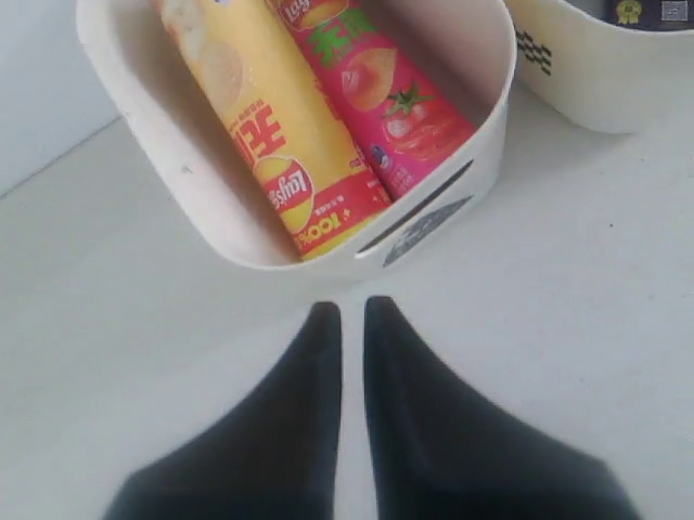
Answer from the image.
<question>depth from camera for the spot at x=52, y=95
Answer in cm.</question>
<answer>43.8</answer>
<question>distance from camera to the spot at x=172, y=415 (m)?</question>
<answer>0.420</answer>
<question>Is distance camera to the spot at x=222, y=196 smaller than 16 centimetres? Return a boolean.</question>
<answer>false</answer>
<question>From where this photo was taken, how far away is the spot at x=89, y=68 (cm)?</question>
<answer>42.9</answer>
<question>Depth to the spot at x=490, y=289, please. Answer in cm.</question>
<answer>36.7</answer>
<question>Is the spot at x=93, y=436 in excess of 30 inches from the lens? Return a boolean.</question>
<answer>false</answer>
